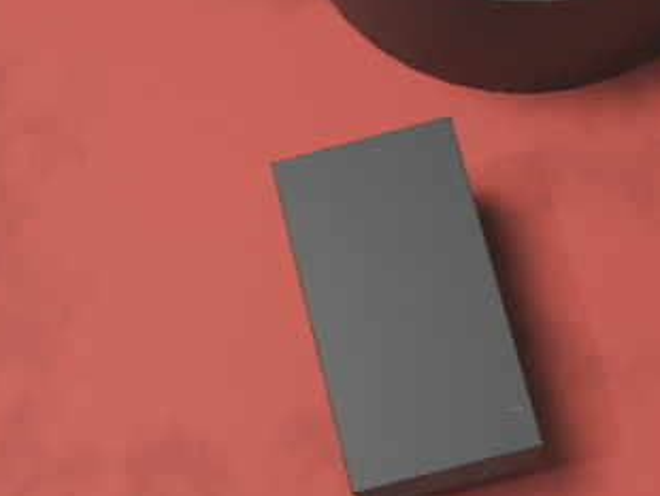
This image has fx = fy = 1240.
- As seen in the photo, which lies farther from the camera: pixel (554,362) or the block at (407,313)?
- Pixel (554,362).
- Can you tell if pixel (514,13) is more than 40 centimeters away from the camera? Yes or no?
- No.
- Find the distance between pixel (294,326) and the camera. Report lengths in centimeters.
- 28.5 centimeters.
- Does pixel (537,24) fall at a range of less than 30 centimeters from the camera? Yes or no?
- Yes.
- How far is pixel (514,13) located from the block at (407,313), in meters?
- 0.066 meters.
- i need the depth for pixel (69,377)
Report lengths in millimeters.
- 287 millimeters.
